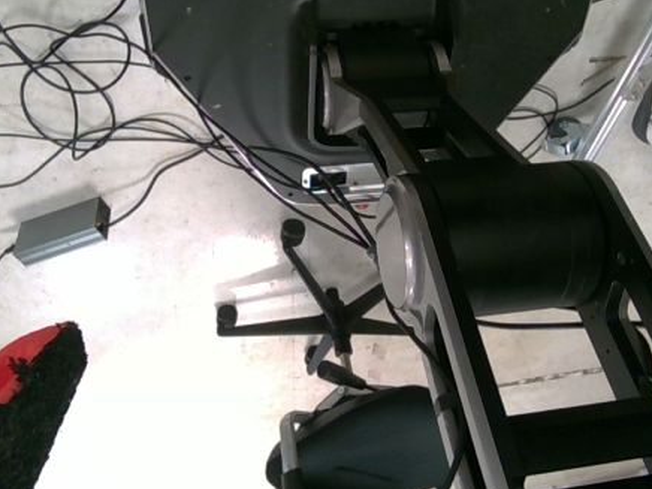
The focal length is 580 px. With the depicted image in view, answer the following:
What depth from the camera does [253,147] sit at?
2.788 feet

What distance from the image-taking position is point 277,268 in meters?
1.584

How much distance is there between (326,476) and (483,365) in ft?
3.196

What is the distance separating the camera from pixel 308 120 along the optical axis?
2.710 ft

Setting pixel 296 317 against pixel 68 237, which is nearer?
pixel 68 237

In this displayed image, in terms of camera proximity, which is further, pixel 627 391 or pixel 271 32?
pixel 271 32

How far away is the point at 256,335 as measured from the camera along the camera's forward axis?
65.75 inches

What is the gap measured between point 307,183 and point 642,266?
0.539 meters

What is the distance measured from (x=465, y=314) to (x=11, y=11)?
96.8 centimetres

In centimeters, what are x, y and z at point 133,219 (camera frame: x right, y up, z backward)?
(-45.5, 6.0, -136.8)

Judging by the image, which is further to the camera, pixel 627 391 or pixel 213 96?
pixel 213 96

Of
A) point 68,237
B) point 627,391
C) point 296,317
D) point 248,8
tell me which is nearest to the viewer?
point 627,391

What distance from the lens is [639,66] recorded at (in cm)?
114.2

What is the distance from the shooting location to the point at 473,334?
382 millimetres

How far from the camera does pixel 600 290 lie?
1.496 feet

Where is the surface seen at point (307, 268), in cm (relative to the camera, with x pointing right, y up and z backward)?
(-5.1, -6.4, -158.3)

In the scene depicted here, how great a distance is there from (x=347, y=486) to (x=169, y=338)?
71.3 centimetres

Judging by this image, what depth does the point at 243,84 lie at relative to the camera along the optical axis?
2.637 feet

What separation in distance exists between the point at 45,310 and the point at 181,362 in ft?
1.489

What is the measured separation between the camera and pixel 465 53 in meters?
0.829

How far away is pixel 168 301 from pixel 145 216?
1.075ft

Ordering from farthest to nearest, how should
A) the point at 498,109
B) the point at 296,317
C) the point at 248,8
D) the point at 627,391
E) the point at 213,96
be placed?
the point at 296,317 → the point at 498,109 → the point at 213,96 → the point at 248,8 → the point at 627,391

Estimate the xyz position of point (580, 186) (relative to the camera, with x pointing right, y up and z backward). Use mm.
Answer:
(201, 46, -458)
